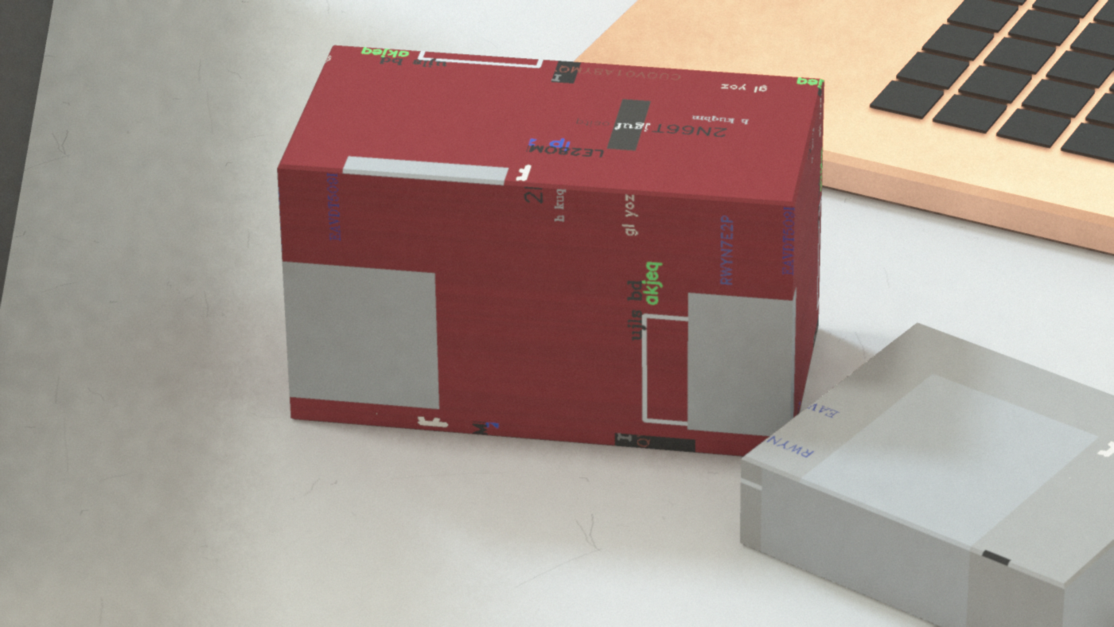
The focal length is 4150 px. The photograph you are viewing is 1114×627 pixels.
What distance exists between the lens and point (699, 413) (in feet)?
3.382

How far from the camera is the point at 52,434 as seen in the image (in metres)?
1.049

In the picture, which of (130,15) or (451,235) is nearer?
(451,235)

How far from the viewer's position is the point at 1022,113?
1158 mm

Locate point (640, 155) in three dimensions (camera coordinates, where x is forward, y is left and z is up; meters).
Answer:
(1.016, -0.021, 0.039)

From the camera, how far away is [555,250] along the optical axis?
1013 millimetres

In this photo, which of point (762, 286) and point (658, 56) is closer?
point (762, 286)

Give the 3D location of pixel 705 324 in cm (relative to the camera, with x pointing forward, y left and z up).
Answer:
(101.7, -3.6, -0.3)

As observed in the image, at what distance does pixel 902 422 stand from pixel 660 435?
0.067 m

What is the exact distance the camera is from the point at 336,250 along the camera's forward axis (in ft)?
3.358

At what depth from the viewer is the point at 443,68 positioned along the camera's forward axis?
105.5cm

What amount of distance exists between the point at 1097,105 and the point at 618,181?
0.686 feet

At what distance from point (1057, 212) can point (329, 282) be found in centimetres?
21.1

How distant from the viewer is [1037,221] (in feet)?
3.676

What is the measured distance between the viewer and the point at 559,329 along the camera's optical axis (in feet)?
3.362

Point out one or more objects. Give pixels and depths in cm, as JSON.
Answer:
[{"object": "box", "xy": [552, 249], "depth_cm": 101.3}]

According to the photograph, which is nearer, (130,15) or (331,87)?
(331,87)

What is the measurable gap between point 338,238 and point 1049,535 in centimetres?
19.2
